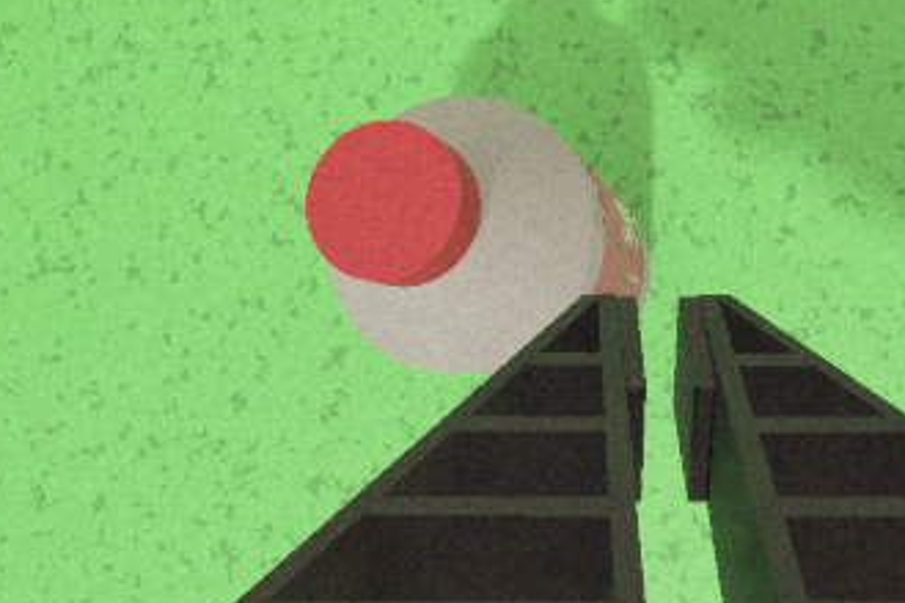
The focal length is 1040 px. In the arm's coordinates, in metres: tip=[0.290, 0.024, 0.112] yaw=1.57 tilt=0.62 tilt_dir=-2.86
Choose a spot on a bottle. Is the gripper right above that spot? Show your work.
Bottle: pixel (466, 232)
Where the gripper would land if it went straight down: (735, 362)
Error right in the picture ≈ -0.043 m
Error up in the picture ≈ 0.023 m
Picture right, in the arm's axes = (cos(yaw), sin(yaw)) = (cos(1.57), sin(1.57)) = (0.001, 1.000)
Picture up, in the arm's axes = (-sin(yaw), cos(yaw)) = (-1.000, 0.001)
Move = error right * picture right + error up * picture up = -0.043 * (0.001, 1.000) + 0.023 * (-1.000, 0.001) = (-0.023, -0.043) m
Target = tip + move = (0.290, 0.024) + (-0.023, -0.043) = (0.267, -0.019) m
Distance to move = sqrt((-0.023)^2 + (-0.043)^2) = 0.049 m
Lined up (within 0.02 m)? 0.049 >= 0.02, so no
